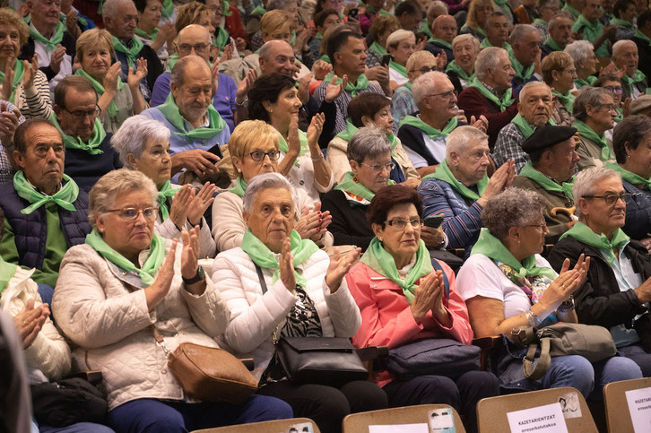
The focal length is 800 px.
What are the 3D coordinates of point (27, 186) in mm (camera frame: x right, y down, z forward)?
(-1216, -121, 3252)

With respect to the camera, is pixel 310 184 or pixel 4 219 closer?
pixel 4 219

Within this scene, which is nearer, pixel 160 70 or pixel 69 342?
pixel 69 342

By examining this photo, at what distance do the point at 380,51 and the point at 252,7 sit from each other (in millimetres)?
1593

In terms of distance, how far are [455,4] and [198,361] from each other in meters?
8.10

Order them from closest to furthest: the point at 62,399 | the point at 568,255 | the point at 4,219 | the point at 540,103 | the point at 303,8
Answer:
1. the point at 62,399
2. the point at 4,219
3. the point at 568,255
4. the point at 540,103
5. the point at 303,8

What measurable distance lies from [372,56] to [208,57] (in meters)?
2.09

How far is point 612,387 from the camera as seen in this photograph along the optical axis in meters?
2.98

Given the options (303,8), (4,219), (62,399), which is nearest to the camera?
(62,399)

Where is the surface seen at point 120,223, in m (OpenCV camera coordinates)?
(-0.72, 0.03, 2.81)

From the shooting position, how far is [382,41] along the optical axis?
24.3ft

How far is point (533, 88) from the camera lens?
5.58 meters

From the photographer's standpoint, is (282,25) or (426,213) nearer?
(426,213)

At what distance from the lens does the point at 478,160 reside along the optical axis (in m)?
4.48

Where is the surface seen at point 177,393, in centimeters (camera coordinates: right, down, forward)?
(-48, 57, 259)

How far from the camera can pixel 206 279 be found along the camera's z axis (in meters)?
2.76

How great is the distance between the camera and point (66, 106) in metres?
4.00

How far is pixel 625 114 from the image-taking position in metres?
6.58

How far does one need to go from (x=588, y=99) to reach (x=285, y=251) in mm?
3782

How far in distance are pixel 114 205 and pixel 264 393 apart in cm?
85

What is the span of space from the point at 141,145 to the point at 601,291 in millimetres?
2261

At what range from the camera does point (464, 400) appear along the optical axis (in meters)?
3.11

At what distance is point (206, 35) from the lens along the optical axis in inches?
213
